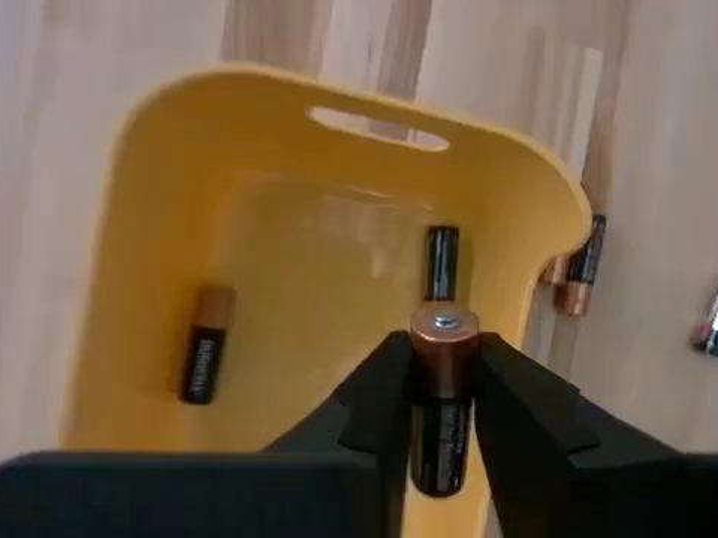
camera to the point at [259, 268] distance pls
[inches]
8.4 inches, roughly.
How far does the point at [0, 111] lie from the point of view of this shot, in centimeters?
Depth: 20.9 centimeters.
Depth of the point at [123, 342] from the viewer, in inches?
6.3 inches from the camera.
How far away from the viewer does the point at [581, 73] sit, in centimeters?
Looks like 22.4 centimeters.
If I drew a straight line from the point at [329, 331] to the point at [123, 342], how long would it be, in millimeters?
Estimated: 84 millimeters.
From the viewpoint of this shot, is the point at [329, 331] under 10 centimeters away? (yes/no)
No
